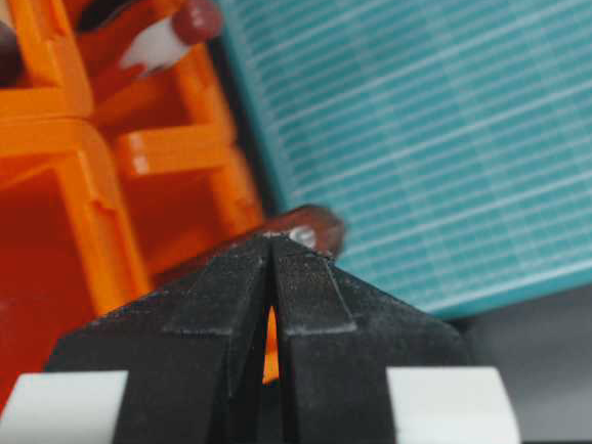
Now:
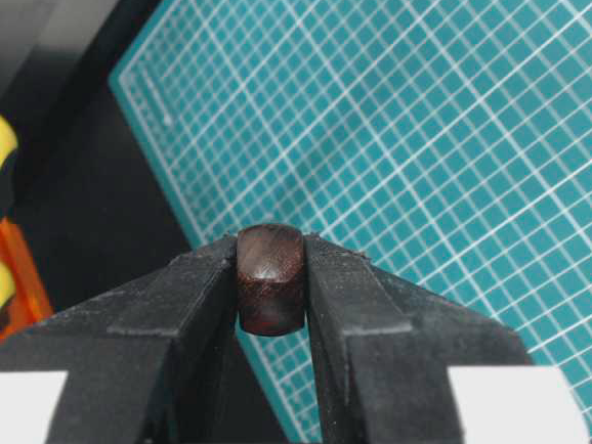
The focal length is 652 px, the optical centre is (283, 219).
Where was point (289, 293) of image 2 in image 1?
moved
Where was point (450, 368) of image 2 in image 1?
on the gripper
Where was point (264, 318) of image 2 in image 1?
moved
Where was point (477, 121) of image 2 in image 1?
out of view
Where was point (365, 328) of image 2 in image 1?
on the gripper
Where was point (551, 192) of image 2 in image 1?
out of view
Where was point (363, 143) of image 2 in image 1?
out of view
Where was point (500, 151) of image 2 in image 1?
out of view
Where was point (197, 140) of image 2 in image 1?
out of view
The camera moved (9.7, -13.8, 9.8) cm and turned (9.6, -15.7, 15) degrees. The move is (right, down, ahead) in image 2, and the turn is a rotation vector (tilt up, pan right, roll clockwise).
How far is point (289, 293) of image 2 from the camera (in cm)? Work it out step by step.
Match in image 1: it moved, so can't triangulate
Depth by eye ≈ 13.7 cm
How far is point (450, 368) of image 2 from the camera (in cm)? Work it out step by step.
Match in image 1: it moves with the camera, so can't triangulate
Depth by eye ≈ 7.3 cm
